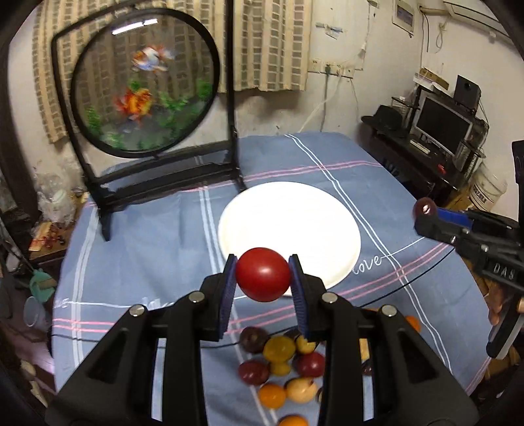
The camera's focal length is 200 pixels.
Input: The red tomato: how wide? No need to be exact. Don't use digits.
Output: thirty-two millimetres
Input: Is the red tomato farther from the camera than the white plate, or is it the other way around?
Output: the white plate
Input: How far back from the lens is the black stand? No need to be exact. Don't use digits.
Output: two hundred seventy millimetres
